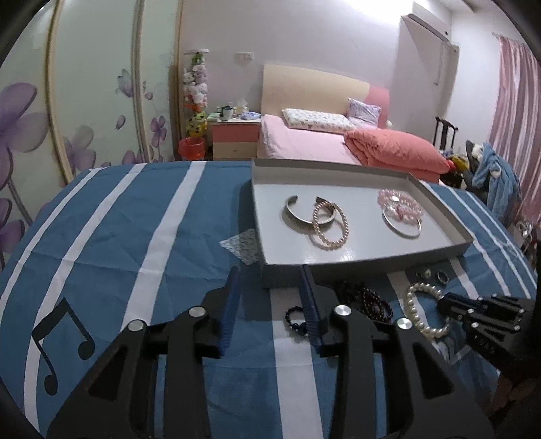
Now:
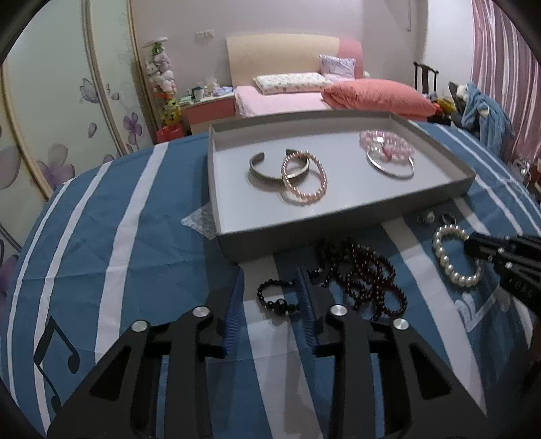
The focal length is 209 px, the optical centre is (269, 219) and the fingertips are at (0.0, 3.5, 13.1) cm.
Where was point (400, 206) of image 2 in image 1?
[404, 262]
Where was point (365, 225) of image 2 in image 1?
[373, 273]
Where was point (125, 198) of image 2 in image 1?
[162, 206]
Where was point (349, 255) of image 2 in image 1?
[360, 296]
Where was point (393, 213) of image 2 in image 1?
[397, 267]
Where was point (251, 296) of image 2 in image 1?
[279, 317]
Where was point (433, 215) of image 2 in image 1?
[430, 272]
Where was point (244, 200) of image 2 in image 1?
[281, 236]
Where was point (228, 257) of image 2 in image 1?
[263, 283]
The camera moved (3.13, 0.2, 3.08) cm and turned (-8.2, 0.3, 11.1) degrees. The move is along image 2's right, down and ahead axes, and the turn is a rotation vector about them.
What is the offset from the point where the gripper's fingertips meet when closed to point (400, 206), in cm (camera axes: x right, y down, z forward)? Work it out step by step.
In image 1: (404, 262)
Lens distortion: too large to triangulate
Depth by eye ≈ 14.8 cm
Right of the camera ≈ 10.8 cm
Down from the camera ≈ -1.0 cm
From the fingertips = (right, down, depth) − fingertips = (10.8, -1.0, 14.8) − (0.0, 3.5, 13.1) = (10.8, -4.5, 1.7) cm
Would closing now pinch that exact spot? no
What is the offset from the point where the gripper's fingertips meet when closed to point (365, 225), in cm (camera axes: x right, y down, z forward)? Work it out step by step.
In image 1: (373, 273)
Lens distortion: too large to triangulate
Depth by eye ≈ 15.2 cm
Right of the camera ≈ 7.5 cm
Down from the camera ≈ 0.5 cm
From the fingertips = (right, down, depth) − fingertips = (7.5, 0.5, 15.2) − (0.0, 3.5, 13.1) = (7.5, -3.0, 2.1) cm
Would closing now pinch that exact spot? no
